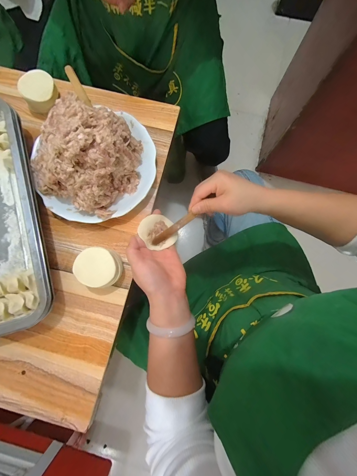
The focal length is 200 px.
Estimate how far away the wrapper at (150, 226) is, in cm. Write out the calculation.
Endpoints: (137, 233), (177, 234)
Real size ≈ 6.6 cm
Size in pixels = √((177 - 137)² + (234 - 233)²) = 40 px
Distance from the camera = focal length × real size / size in pixels = 200 × 6.6 / 40 = 33.0 cm
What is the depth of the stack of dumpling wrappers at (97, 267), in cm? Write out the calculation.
Endpoints: (72, 268), (123, 268)
Real size ≈ 8.4 cm
Size in pixels = 123 - 72 = 51 px
Distance from the camera = focal length × real size / size in pixels = 200 × 8.4 / 51 = 32.9 cm
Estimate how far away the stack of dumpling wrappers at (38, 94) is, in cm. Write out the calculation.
Endpoints: (22, 74), (47, 113)
Real size ≈ 8.7 cm
Size in pixels = √((47 - 22)² + (113 - 74)²) = 46 px
Distance from the camera = focal length × real size / size in pixels = 200 × 8.7 / 46 = 37.8 cm
